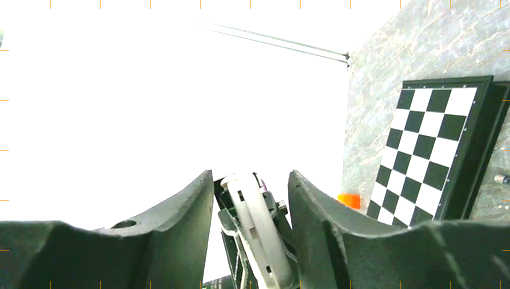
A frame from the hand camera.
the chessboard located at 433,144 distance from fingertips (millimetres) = 353
